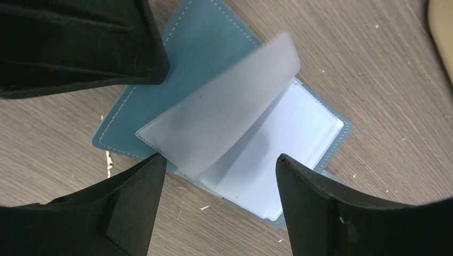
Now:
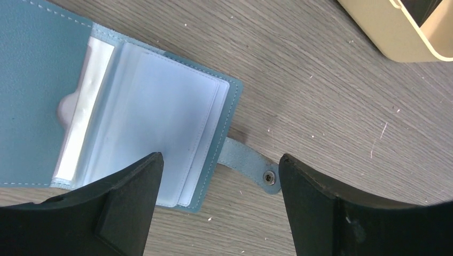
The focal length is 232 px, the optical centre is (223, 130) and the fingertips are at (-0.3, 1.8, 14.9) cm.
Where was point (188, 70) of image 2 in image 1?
[316, 105]
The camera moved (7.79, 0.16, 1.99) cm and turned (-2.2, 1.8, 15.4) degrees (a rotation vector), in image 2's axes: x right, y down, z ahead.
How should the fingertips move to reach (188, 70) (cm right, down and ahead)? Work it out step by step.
Match in image 1: (316, 105)
Lens distortion: small
Corrected for the turn = (316, 105) rotated by (2.2, -1.8, -15.4) degrees = (297, 74)
Shift in x = 297 - 188 = 109 px
Pixels from centre = 297 - 223 = 74 px
Depth = (focal length * move right - pixels from centre * move ahead) / shift = (232 * 7.79 - 74 * 1.99) / 109 = (1807.28 - 147.26) / 109 = 1660.02 / 109 = 15.2 cm
Right of the camera = (x - centre x) * depth / focal length = (188 - 223) * 15.2 / 232 = -2.3 cm
Down from the camera = (y - centre y) * depth / focal length = (70 - 130) * 15.2 / 232 = -3.9 cm
From the fingertips = (right, down, depth) - fingertips = (-2.3, -3.9, 15.2) - (-0.3, 1.8, 14.9) = (-2.0, -5.7, 0.3) cm
Between the fingers? no
